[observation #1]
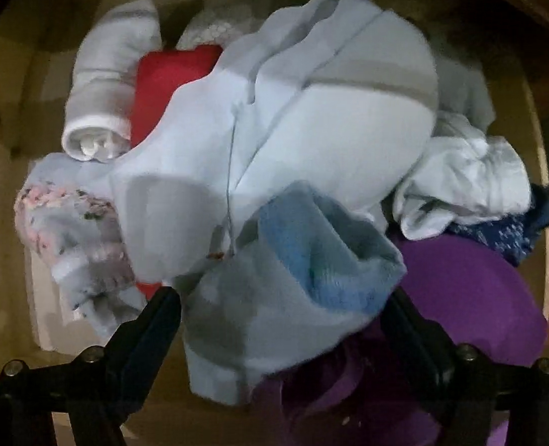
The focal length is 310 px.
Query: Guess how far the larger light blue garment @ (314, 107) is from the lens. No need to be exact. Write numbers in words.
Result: four inches
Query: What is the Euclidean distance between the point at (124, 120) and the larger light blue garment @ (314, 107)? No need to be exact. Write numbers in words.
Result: three inches
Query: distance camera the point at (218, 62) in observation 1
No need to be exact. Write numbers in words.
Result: four inches
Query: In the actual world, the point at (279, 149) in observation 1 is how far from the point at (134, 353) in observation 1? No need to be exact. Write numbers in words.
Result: three inches
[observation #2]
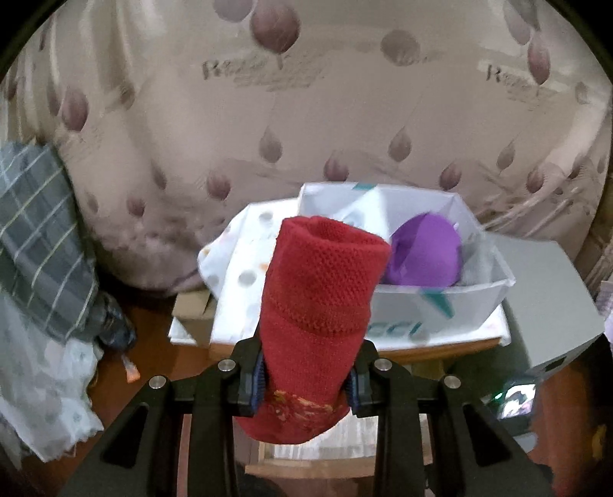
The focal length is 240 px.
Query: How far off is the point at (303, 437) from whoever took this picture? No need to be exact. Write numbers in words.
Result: three inches
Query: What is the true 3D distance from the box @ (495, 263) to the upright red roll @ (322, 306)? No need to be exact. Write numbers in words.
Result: twelve inches
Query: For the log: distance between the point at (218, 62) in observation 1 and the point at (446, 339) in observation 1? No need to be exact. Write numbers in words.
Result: four inches
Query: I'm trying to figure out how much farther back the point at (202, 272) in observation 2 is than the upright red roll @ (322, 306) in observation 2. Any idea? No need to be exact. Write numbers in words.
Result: nineteen inches
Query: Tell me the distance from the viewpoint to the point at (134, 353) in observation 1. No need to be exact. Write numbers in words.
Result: three inches
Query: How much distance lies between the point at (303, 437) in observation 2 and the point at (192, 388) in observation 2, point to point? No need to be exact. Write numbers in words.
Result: two inches
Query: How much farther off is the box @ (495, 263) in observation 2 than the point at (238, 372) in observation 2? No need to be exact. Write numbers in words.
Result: seven inches
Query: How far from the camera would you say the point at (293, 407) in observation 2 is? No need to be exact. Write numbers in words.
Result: three inches
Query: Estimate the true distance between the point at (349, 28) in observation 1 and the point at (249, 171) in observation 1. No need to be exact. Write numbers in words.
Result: three inches
